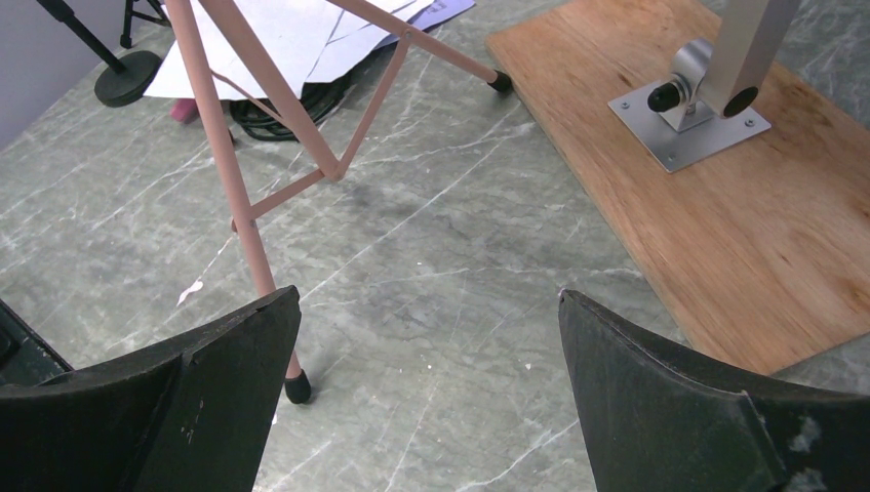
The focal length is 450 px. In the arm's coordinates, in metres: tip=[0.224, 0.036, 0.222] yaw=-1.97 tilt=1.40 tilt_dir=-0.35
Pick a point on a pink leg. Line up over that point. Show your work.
Pink leg: pixel (191, 48)
Spot straight below the gripper: (503, 410)
Error right in the image ≈ -0.148 m
Error up in the image ≈ 0.172 m
Image right, in the arm's axes = (cos(yaw), sin(yaw)) = (cos(-1.97), sin(-1.97)) = (-0.389, -0.921)
Image up, in the arm's axes = (-sin(yaw), cos(yaw)) = (0.921, -0.389)
Move = error right · image right + error up · image up = -0.148 · (-0.389, -0.921) + 0.172 · (0.921, -0.389) = (0.216, 0.069) m
Target = tip + move = (0.224, 0.036) + (0.216, 0.069) = (0.440, 0.105) m
Length of the move = √(0.216² + 0.069²) = 0.227 m
Lined up already (within 0.02 m)? 0.227 ≥ 0.02, so no
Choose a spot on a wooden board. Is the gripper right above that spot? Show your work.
Wooden board: pixel (741, 230)
Spot straight below the gripper: (503, 410)
Error right in the image ≈ 0.196 m
Error up in the image ≈ 0.126 m
Image right, in the arm's axes = (cos(yaw), sin(yaw)) = (cos(-1.97), sin(-1.97)) = (-0.389, -0.921)
Image up, in the arm's axes = (-sin(yaw), cos(yaw)) = (0.921, -0.389)
Move = error right · image right + error up · image up = 0.196 · (-0.389, -0.921) + 0.126 · (0.921, -0.389) = (0.040, -0.230) m
Target = tip + move = (0.224, 0.036) + (0.040, -0.230) = (0.264, -0.194) m
Length of the move = √(0.040² + (-0.230)²) = 0.233 m
Lined up (within 0.02 m)? 0.233 ≥ 0.02, so no
